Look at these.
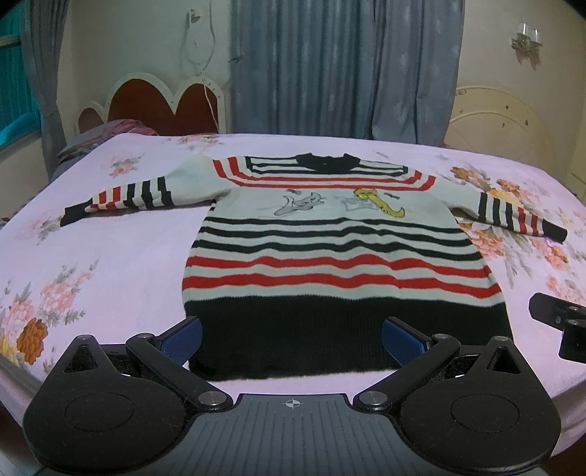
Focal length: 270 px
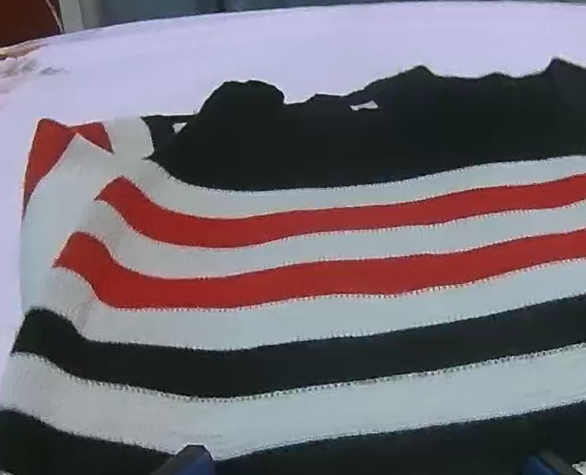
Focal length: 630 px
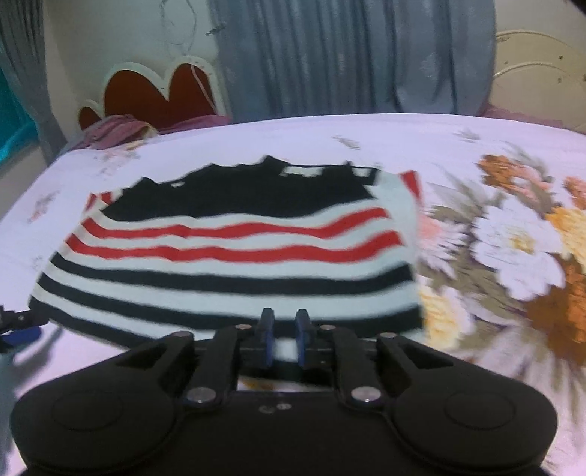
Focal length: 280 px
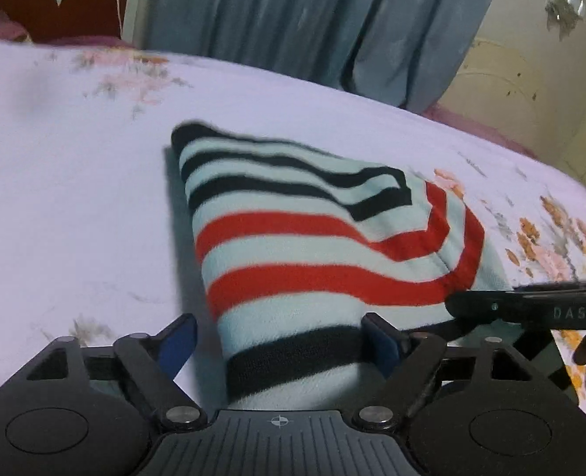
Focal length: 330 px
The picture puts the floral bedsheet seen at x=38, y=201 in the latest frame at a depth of 169 mm.
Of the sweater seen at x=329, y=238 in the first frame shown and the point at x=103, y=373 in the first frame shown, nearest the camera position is the point at x=103, y=373 in the first frame shown.
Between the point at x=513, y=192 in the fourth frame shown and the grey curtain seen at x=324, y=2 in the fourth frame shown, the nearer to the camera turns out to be the point at x=513, y=192 in the fourth frame shown.
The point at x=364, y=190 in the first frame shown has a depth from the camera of 510 mm.
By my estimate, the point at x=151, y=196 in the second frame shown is 230 mm from the camera.
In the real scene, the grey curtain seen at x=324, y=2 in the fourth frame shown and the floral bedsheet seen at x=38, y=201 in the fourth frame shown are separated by 1393 mm, point to point.
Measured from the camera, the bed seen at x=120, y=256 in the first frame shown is 343 mm away.
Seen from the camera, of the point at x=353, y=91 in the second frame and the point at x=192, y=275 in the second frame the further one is the point at x=353, y=91 in the second frame.
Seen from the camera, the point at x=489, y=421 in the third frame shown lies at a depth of 38 mm.
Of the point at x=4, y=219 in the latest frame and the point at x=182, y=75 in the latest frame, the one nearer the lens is the point at x=4, y=219 in the latest frame.
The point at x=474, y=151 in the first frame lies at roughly 1602 mm from the camera.
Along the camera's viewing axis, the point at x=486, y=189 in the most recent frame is 467 mm out.
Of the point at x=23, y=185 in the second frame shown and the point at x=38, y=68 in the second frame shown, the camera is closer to the point at x=23, y=185 in the second frame shown.
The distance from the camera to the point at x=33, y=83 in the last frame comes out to 259 mm.
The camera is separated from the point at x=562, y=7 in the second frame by 476 mm.
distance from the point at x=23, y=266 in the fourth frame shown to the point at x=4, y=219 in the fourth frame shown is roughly 46 mm
